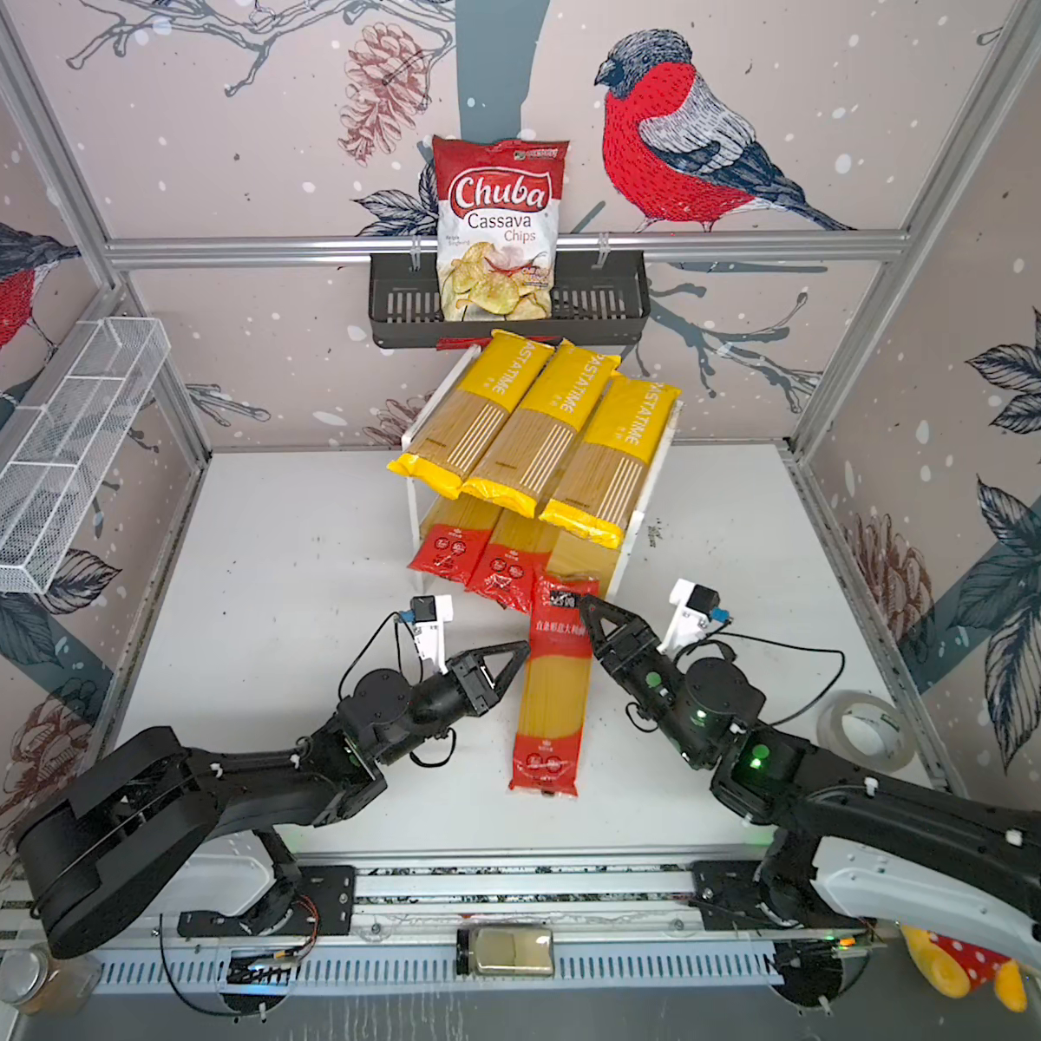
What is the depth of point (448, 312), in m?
0.904
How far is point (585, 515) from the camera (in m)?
0.674
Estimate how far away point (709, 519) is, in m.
1.127
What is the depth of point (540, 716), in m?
0.823
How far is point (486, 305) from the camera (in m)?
0.886
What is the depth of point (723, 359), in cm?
114.5
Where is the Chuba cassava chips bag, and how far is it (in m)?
(497, 200), 0.853 m
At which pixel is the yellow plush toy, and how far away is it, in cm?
(953, 966), 65.3 cm
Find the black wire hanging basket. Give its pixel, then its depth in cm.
(600, 295), 96.6 cm
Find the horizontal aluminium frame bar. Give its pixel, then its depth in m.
(123, 252), 0.943 m
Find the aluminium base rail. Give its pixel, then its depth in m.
(657, 926), 0.733 m
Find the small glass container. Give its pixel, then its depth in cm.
(483, 951), 68.0 cm
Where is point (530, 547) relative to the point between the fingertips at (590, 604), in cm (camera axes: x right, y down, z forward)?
-6.2, -6.0, 10.3
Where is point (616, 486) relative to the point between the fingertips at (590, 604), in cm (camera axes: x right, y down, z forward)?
1.8, -14.1, -5.9
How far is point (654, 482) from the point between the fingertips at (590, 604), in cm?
16.7
